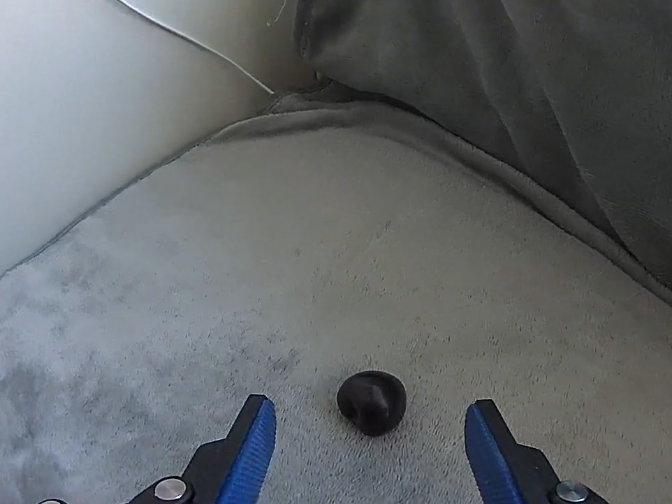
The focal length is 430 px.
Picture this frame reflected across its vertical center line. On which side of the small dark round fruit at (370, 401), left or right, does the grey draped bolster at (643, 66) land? left
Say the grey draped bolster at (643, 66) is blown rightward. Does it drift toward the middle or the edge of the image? the edge
